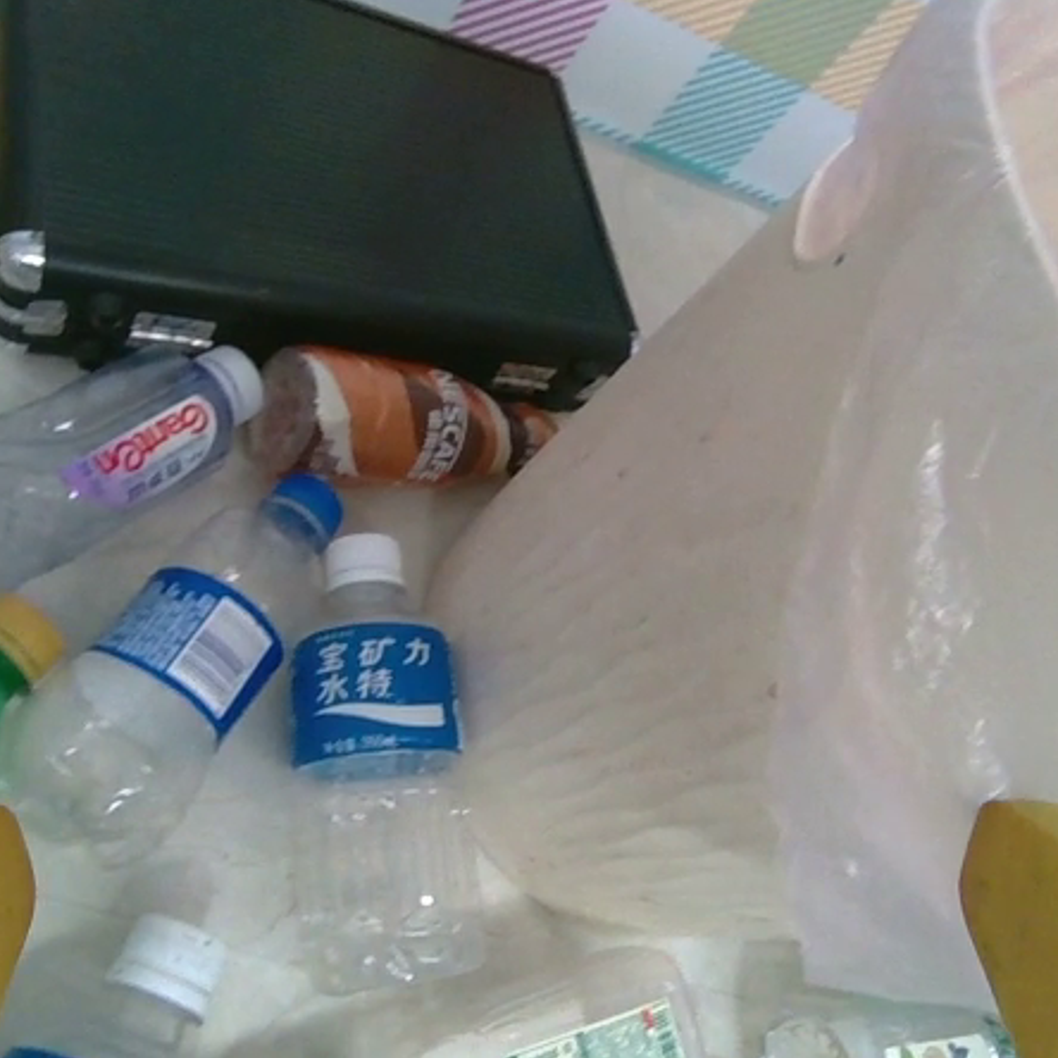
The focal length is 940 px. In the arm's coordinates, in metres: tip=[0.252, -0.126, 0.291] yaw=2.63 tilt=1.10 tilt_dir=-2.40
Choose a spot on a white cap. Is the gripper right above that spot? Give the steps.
White cap: pixel (170, 961)
Going straight down, the gripper lands at: (44, 1008)
Offset right in the picture ~ 0.026 m
Offset up in the picture ~ 0.011 m
Picture right, in the arm's axes = (cos(yaw), sin(yaw)) = (cos(2.63), sin(2.63)) = (-0.872, 0.490)
Picture up, in the arm's axes = (-sin(yaw), cos(yaw)) = (-0.490, -0.872)
Move = offset right * picture right + offset up * picture up = 0.026 * (-0.872, 0.490) + 0.011 * (-0.490, -0.872) = (-0.028, 0.003) m
Goal = tip + move = (0.252, -0.126) + (-0.028, 0.003) = (0.224, -0.123) m
Length of the move = sqrt((-0.028)**2 + 0.003**2) = 0.028 m
Lined up (within 0.02 m)? 0.028 >= 0.02, so no
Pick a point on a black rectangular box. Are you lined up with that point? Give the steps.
Black rectangular box: pixel (253, 163)
Going straight down, the gripper lands at: (44, 1008)
Offset right in the picture ~ 0.000 m
Offset up in the picture ~ 0.311 m
Picture right, in the arm's axes = (cos(yaw), sin(yaw)) = (cos(2.63), sin(2.63)) = (-0.872, 0.490)
Picture up, in the arm's axes = (-sin(yaw), cos(yaw)) = (-0.490, -0.872)
Move = offset right * picture right + offset up * picture up = 0.000 * (-0.872, 0.490) + 0.311 * (-0.490, -0.872) = (-0.152, -0.271) m
Goal = tip + move = (0.252, -0.126) + (-0.152, -0.271) = (0.100, -0.397) m
Length of the move = sqrt((-0.152)**2 + (-0.271)**2) = 0.311 m
Lined up (within 0.02 m)? 0.311 >= 0.02, so no
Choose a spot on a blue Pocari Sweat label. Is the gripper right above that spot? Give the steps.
Blue Pocari Sweat label: pixel (191, 630)
Going straight down, the gripper lands at: (44, 1008)
Offset right in the picture ~ 0.012 m
Offset up in the picture ~ 0.107 m
Picture right, in the arm's axes = (cos(yaw), sin(yaw)) = (cos(2.63), sin(2.63)) = (-0.872, 0.490)
Picture up, in the arm's axes = (-sin(yaw), cos(yaw)) = (-0.490, -0.872)
Move = offset right * picture right + offset up * picture up = 0.012 * (-0.872, 0.490) + 0.107 * (-0.490, -0.872) = (-0.063, -0.087) m
Goal = tip + move = (0.252, -0.126) + (-0.063, -0.087) = (0.189, -0.213) m
Length of the move = sqrt((-0.063)**2 + (-0.087)**2) = 0.107 m
Lined up (within 0.02 m)? 0.107 >= 0.02, so no
